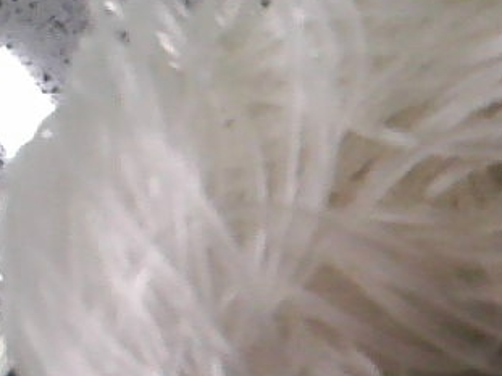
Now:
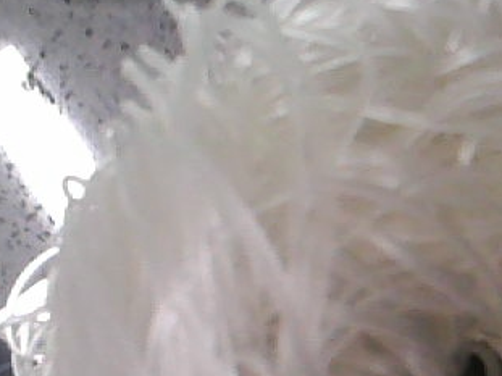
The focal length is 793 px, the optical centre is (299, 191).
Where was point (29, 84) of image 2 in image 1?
out of view
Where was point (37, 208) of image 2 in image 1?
out of view
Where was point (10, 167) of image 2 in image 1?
out of view
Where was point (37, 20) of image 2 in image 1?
out of view
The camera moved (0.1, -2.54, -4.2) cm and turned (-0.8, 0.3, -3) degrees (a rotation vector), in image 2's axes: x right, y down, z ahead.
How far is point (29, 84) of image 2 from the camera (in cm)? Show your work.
Same point in image 1: out of view, so can't triangulate
Estimated depth ≈ 23.7 cm
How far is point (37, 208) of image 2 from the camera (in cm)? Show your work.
Same point in image 1: out of view, so can't triangulate
Estimated depth ≈ 23.5 cm
